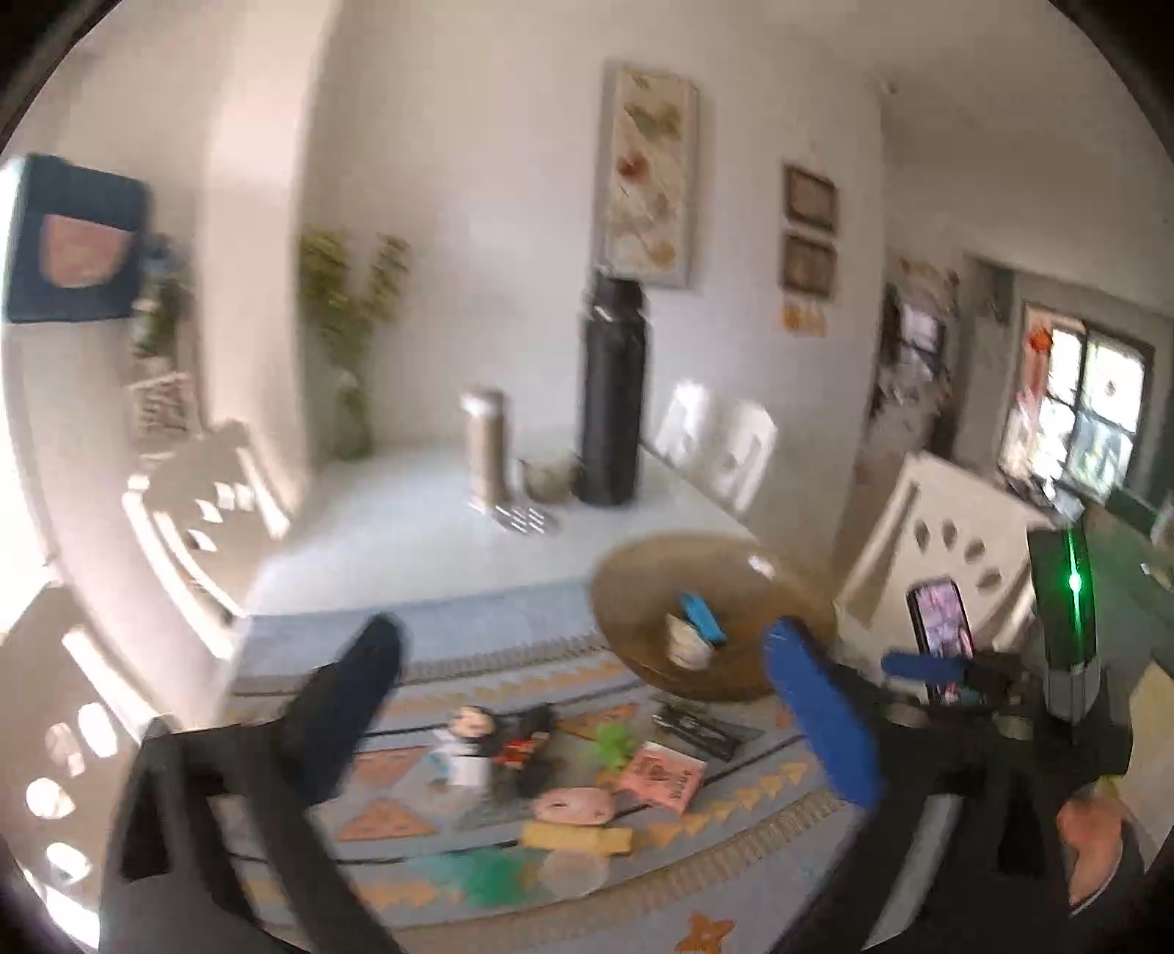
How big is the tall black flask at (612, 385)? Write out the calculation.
Real span ≈ 37.6 cm
Endpoints: (607, 505), (617, 278)
Span in the image = √((617 − 607)² + (505 − 278)²) = 227 px
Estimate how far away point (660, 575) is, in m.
0.531
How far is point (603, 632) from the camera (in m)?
0.386
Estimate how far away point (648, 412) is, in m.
1.249
